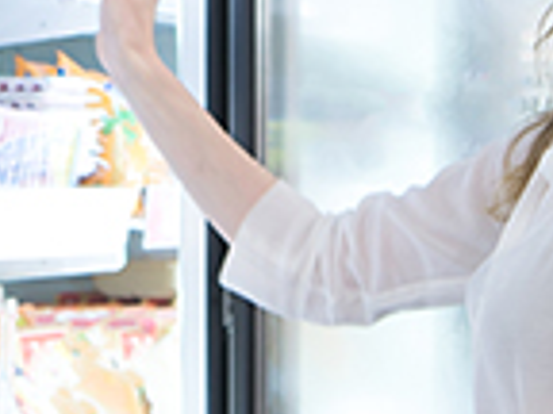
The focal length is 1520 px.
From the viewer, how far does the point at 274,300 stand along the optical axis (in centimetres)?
168

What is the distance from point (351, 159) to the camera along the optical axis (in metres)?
2.05

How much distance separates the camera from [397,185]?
2.02 meters

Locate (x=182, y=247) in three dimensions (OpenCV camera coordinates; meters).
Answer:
(-0.13, 0.06, 2.11)

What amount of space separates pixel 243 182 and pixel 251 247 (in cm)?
7

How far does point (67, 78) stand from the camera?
2068 mm

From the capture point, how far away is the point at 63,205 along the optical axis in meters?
1.93

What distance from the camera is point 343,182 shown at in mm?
2058

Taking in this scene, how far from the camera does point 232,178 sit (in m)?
1.68

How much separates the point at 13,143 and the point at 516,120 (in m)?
0.63

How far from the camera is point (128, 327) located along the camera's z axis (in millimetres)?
2193

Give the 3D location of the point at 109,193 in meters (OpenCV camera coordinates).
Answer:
(-0.22, -0.02, 2.02)

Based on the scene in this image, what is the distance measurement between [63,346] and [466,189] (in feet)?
2.36

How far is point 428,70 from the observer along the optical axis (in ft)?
6.57

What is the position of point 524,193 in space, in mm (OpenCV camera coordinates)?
(214, -13, 1401)
